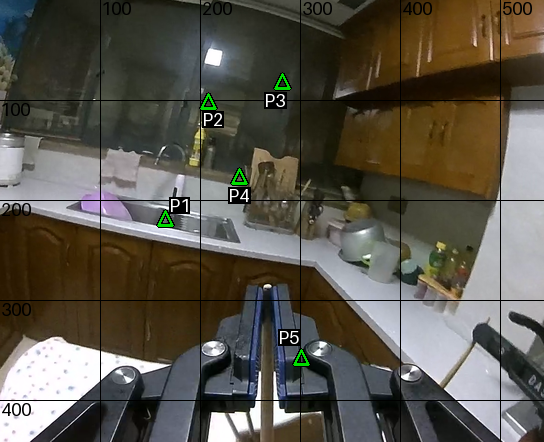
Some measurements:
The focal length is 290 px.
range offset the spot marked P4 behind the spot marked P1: 0.33 m.
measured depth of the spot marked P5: 0.08 m.
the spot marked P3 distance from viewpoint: 1.79 m.
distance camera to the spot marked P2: 1.71 m.
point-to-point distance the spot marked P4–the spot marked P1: 0.54 m.
